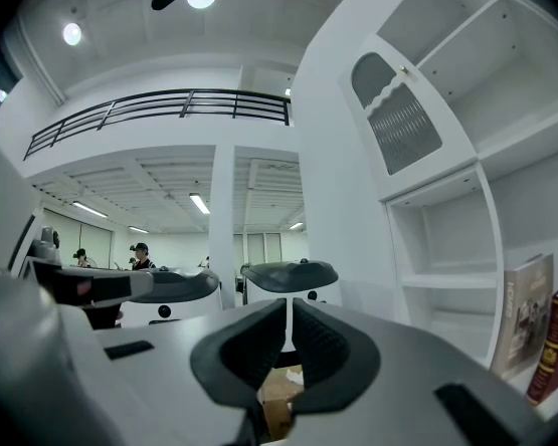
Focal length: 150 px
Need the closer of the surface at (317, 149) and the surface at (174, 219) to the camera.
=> The surface at (317, 149)
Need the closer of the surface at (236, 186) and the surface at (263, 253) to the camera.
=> The surface at (236, 186)
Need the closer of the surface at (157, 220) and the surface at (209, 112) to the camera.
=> The surface at (209, 112)
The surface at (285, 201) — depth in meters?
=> Around 4.20 m
